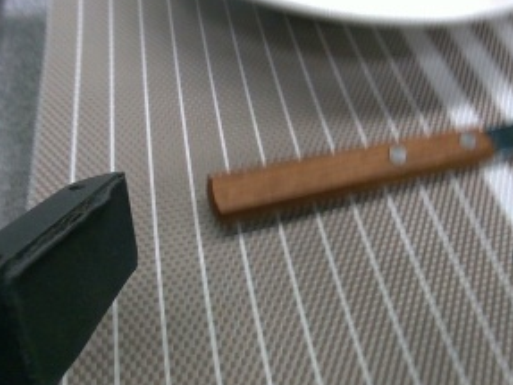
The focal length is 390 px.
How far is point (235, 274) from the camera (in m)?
0.115
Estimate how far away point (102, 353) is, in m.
0.102
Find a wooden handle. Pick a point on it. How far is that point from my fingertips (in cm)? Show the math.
Where the fingertips would meet: pixel (335, 214), depth ~ 11.2 cm
Wooden handle: pixel (277, 187), depth ~ 11.9 cm
Forward = object depth - fingertip depth = 11.9 - 11.2 = 0.7 cm
Right of the fingertips ~ -1.7 cm
Down from the fingertips ~ -0.8 cm
Total distance = sqrt(forward**2 + right**2 + down**2) = sqrt(0.7**2 + (-1.7)**2 + (-0.8)**2) = 2.0 cm
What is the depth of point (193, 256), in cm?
11.7
